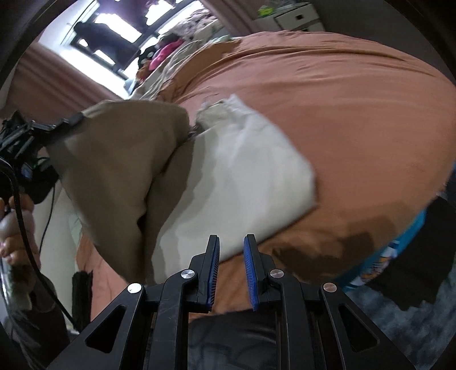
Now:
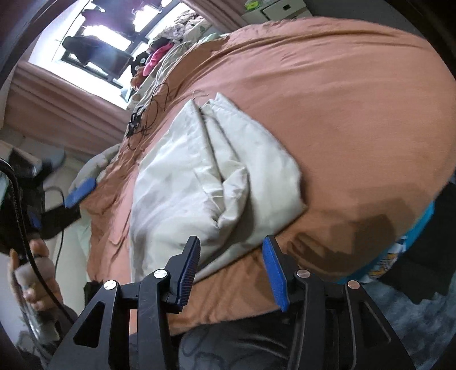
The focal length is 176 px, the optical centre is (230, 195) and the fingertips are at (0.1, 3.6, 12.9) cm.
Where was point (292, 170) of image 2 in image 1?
[306, 172]
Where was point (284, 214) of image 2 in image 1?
[297, 209]
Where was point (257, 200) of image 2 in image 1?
[271, 195]
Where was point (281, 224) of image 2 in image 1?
[293, 218]
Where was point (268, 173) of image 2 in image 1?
[283, 172]
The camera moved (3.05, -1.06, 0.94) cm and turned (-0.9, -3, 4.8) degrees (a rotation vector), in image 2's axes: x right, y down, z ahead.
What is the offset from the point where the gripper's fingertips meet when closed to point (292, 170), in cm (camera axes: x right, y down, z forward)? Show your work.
In image 1: (306, 172)
Lens distortion: too large to triangulate
Depth by eye: about 14.1 cm
Right of the camera: about 5.2 cm
Down from the camera: about -2.1 cm
Offset = (right, down, depth) - fingertips = (5.2, -2.1, 14.1) - (0.1, 3.6, 12.9) = (5.1, -5.7, 1.2) cm
Would closing now pinch that exact spot? no
